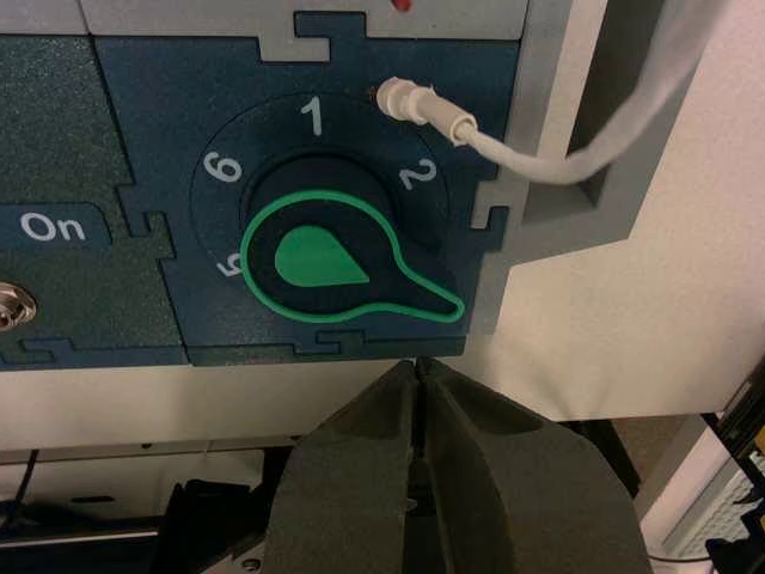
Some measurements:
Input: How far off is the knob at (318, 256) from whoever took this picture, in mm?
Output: The knob at (318, 256) sits about 130 mm away.
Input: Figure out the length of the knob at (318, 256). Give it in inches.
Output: 2.1 in, roughly.
